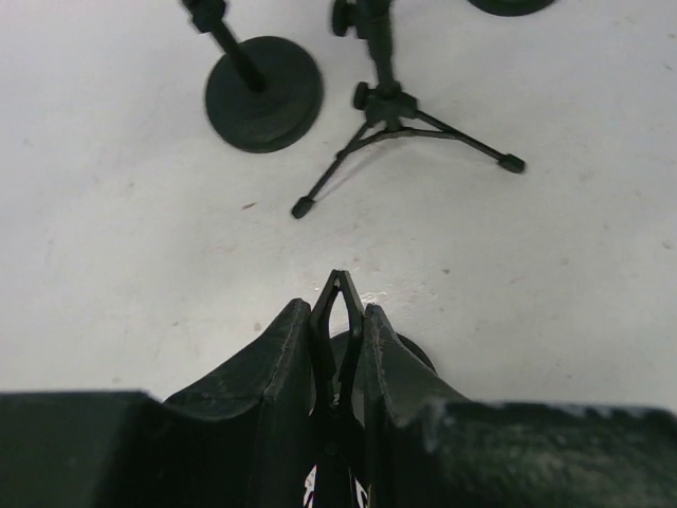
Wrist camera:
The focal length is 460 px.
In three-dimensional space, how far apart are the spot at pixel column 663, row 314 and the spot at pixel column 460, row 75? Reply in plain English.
The estimated distance from the spot at pixel column 460, row 75 to the spot at pixel column 663, row 314 is 0.260 m.

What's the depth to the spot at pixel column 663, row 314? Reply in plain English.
The z-distance from the camera to the spot at pixel column 663, row 314 is 0.338 m.

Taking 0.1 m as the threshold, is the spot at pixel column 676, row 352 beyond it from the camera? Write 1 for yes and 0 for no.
1

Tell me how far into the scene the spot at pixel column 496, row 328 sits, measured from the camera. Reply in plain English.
The spot at pixel column 496, row 328 lies at roughly 0.360 m from the camera.

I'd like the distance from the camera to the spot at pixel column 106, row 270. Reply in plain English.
Measured from the camera, the spot at pixel column 106, row 270 is 0.436 m away.

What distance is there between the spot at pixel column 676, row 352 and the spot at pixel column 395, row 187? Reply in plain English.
The distance of the spot at pixel column 676, row 352 from the spot at pixel column 395, row 187 is about 0.254 m.

